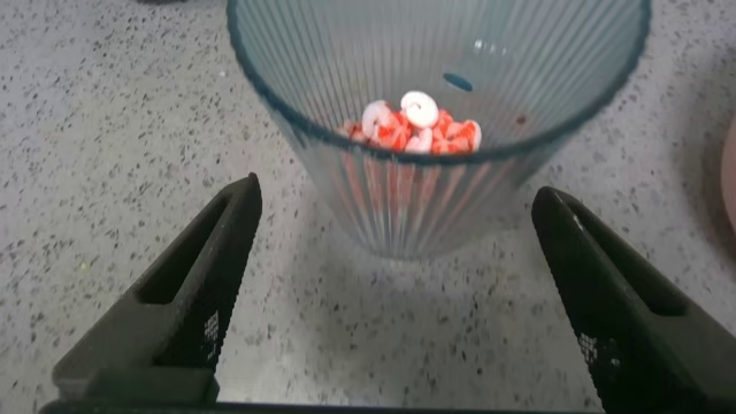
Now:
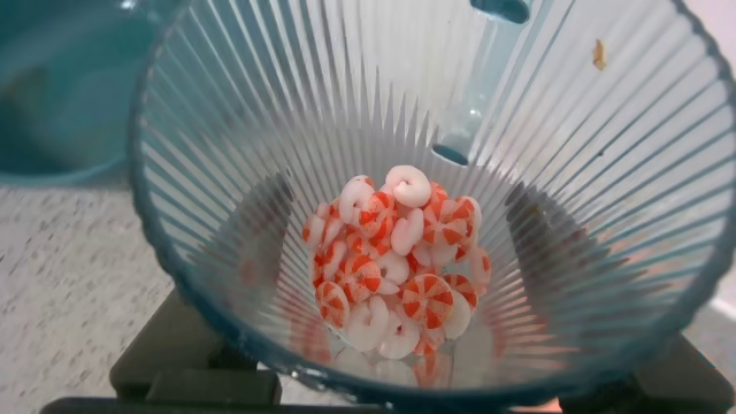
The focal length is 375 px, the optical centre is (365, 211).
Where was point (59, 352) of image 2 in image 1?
[116, 165]
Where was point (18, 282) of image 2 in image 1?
[75, 99]
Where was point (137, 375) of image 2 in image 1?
on the gripper
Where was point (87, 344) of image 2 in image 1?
[145, 156]
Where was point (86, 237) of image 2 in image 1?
[140, 51]
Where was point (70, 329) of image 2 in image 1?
[127, 142]
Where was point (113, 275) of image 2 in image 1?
[170, 85]
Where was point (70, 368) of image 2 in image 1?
[129, 183]
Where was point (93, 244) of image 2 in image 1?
[148, 56]
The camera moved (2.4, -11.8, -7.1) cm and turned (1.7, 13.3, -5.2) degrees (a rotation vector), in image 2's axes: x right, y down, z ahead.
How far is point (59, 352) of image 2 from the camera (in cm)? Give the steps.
In image 1: (116, 165)
Lens distortion: small
With the camera's turn undone = (116, 165) rotated by (-1.7, -13.3, 5.2) degrees = (-27, 136)
Shift in y = 136 - 352 = -216 px
Pixels from centre = 136 - 211 = -75 px
Depth = (focal length × move down - pixels from centre × move ahead) / shift = (375 × (-11.8) - (-75) × (-7.1)) / (-216) = (-4425 - 532.5) / (-216) = -4957.5 / (-216) = 23.0 cm
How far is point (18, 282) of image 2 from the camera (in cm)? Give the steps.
In image 1: (75, 99)
Lens distortion: small
With the camera's turn undone = (75, 99) rotated by (-1.7, -13.3, 5.2) degrees = (-78, 48)
Shift in y = 48 - 282 = -234 px
Pixels from centre = 48 - 211 = -163 px
Depth = (focal length × move down - pixels from centre × move ahead) / shift = (375 × (-11.8) - (-163) × (-7.1)) / (-234) = (-4425 - 1157.3) / (-234) = -5582.3 / (-234) = 23.9 cm
